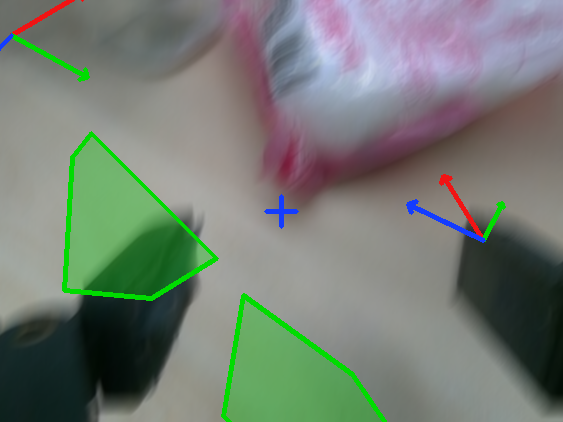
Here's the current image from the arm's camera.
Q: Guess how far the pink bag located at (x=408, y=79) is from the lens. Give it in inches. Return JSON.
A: {"value_in": 5.4}
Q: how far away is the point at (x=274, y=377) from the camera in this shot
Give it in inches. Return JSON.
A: {"value_in": 4.9}
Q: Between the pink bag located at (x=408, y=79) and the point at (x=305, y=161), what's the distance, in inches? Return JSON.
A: {"value_in": 1.9}
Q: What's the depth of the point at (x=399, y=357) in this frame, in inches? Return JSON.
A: {"value_in": 4.9}
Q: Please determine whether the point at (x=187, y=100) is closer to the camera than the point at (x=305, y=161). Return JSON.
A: {"value": false}
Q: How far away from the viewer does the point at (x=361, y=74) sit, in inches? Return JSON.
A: {"value_in": 5.7}
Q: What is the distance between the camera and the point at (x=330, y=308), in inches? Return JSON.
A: {"value_in": 5.4}
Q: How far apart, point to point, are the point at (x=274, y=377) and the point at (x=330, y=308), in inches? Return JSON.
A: {"value_in": 1.2}
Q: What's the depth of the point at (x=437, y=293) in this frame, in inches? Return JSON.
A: {"value_in": 5.4}
